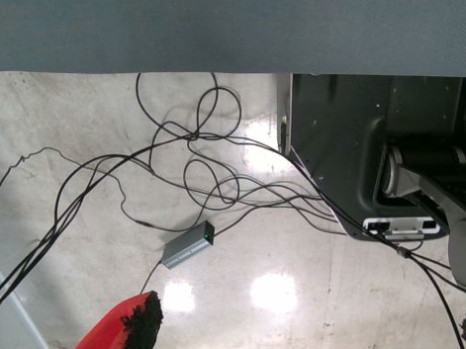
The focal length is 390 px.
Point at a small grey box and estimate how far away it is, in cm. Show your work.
Location: (197, 238)
Edges: (161, 260), (214, 229)
Size in the image = √((214 - 161)² + (260 - 229)²) = 61 px
Actual size ≈ 22.6 cm
Distance = focal length × actual size / size in the image = 390 × 22.6 / 61 = 144.5 cm
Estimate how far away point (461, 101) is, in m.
0.870
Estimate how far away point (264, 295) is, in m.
1.744
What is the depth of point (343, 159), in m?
0.923
